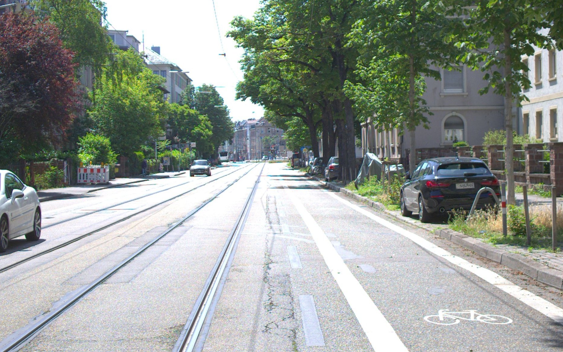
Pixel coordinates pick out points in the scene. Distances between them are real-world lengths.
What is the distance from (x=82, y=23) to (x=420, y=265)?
5315 cm

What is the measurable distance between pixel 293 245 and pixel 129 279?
15.4 feet

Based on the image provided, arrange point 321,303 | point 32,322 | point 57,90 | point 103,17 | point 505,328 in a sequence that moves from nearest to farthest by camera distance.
point 505,328, point 32,322, point 321,303, point 57,90, point 103,17

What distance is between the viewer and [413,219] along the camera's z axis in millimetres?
23391

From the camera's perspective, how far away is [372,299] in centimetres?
1034

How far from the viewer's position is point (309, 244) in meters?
16.7

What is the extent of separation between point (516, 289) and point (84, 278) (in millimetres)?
5134

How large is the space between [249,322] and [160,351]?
4.53ft

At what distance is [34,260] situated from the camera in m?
14.5

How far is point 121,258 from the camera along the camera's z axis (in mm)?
14824

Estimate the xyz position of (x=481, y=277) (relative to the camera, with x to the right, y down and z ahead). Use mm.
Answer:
(2380, 1198, 12274)

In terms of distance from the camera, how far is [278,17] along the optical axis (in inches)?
2179

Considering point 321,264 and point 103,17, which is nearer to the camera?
point 321,264

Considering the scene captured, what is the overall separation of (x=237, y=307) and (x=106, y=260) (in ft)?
16.3

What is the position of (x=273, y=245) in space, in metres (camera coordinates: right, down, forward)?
(-0.13, 1.11, 16.58)

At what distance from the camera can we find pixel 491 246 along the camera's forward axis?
15458 mm

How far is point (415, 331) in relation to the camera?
8584 millimetres

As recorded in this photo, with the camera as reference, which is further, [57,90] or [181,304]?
[57,90]

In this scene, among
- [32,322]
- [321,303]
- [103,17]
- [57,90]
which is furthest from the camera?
[103,17]

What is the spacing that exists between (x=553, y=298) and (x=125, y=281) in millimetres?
4792

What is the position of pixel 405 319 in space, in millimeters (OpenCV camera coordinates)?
(1098, 1265, 9162)

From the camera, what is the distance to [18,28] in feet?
151

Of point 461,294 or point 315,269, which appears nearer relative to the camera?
point 461,294
